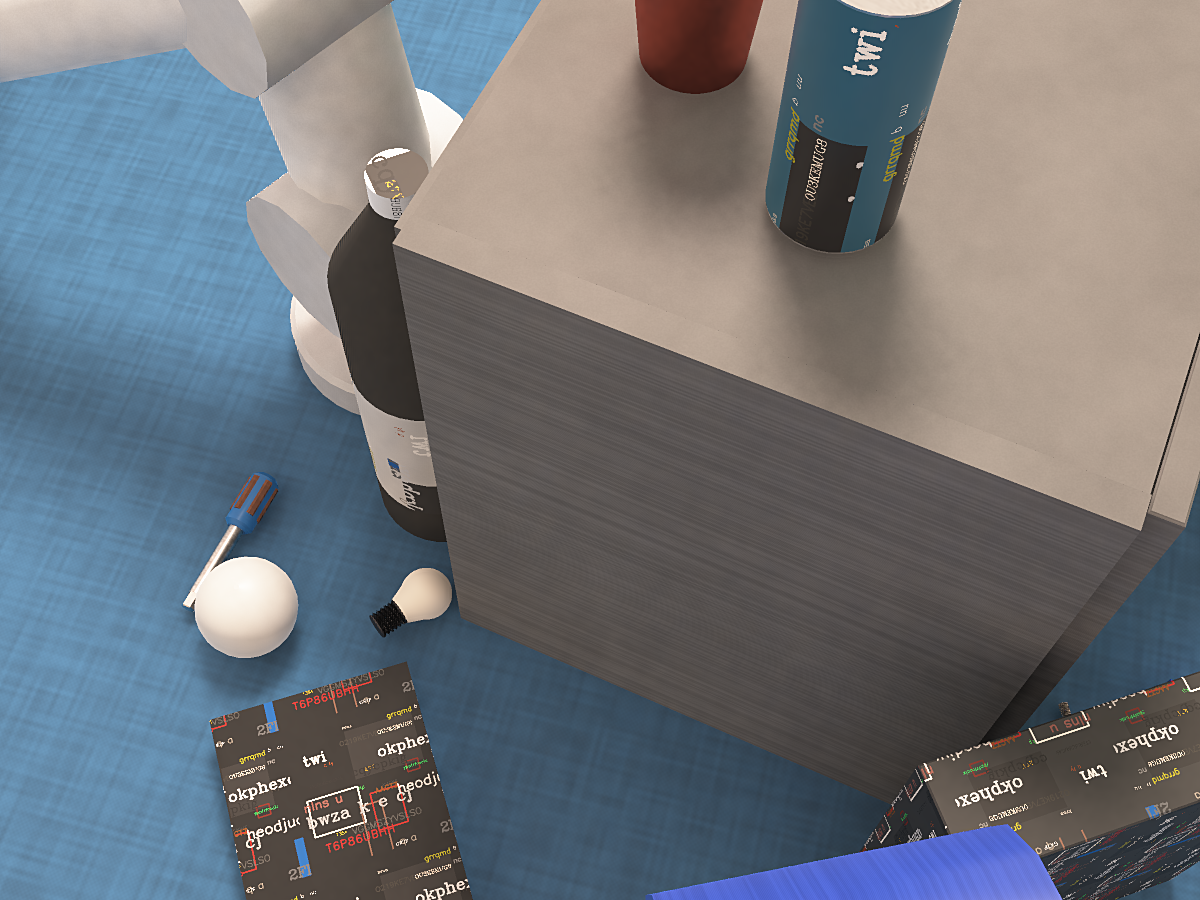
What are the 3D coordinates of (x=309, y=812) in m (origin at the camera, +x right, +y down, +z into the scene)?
(-0.163, 0.203, 0.831)

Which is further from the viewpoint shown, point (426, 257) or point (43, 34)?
point (43, 34)

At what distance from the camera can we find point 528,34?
638 millimetres

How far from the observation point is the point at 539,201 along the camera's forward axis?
1.950ft

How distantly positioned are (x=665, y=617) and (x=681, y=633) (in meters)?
0.016

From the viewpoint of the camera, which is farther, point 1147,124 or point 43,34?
point 43,34

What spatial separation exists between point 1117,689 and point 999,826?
1.582 ft

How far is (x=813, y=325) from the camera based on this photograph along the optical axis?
1.861ft

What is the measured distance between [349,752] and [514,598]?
12.9cm

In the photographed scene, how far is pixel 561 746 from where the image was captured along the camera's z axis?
88.1cm

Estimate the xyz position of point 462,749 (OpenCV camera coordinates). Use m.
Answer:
(-0.082, 0.178, 0.880)

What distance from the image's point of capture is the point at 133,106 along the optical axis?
3.664ft

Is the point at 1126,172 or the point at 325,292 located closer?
the point at 1126,172

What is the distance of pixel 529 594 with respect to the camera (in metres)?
0.836

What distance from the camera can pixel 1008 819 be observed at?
23.40 inches

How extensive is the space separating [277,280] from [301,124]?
10.16 inches

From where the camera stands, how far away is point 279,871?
0.815 meters
